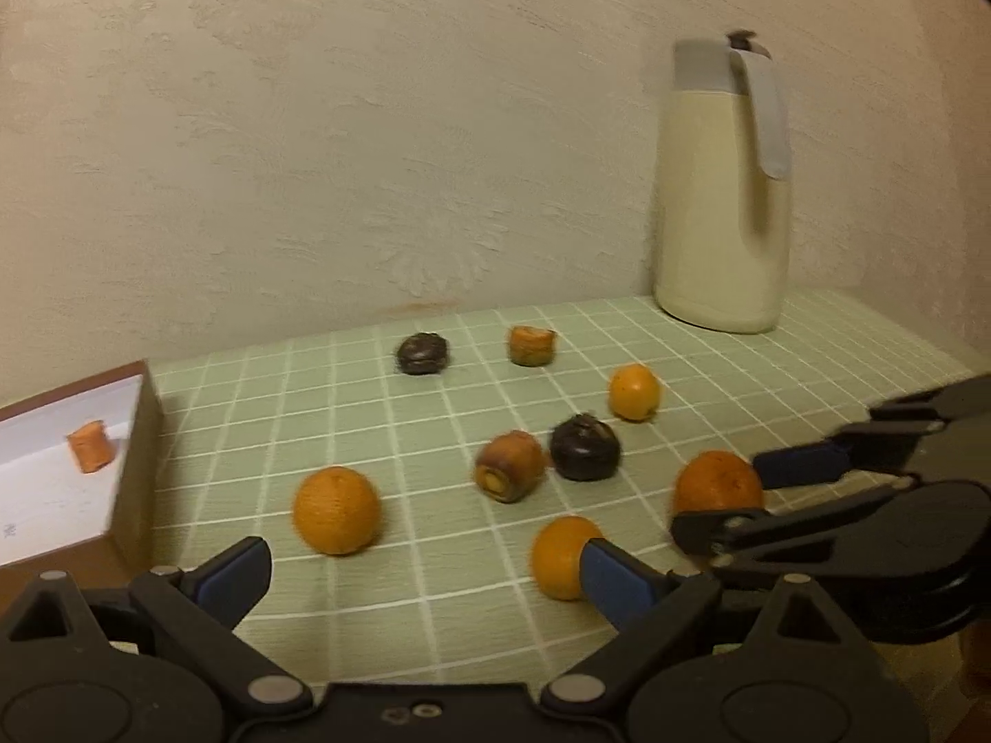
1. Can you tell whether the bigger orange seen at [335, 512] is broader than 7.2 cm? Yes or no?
No.
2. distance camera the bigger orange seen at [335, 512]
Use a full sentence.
Looking through the camera, the bigger orange seen at [335, 512] is about 21.0 cm away.
